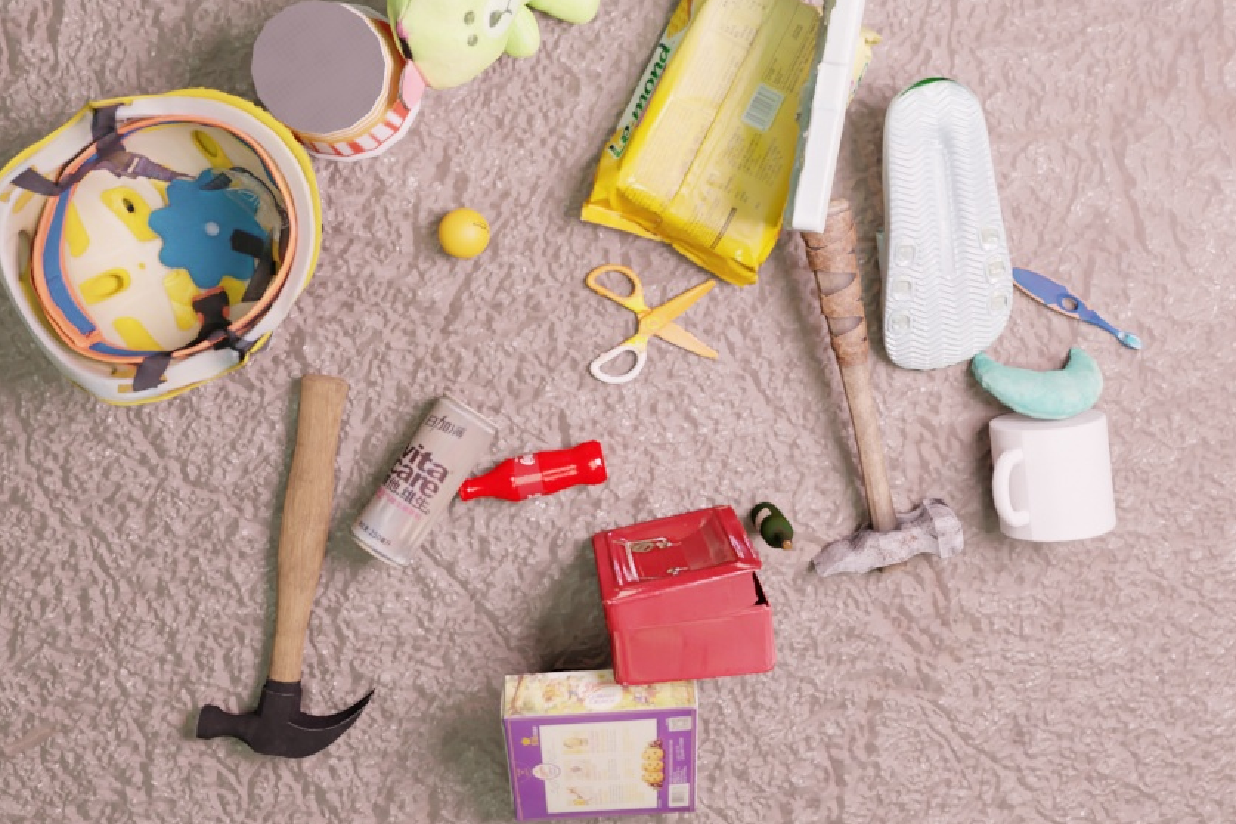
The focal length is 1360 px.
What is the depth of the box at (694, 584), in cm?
105.2
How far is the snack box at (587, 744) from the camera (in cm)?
105.0
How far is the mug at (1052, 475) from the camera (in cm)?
109.1
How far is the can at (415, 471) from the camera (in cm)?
106.8
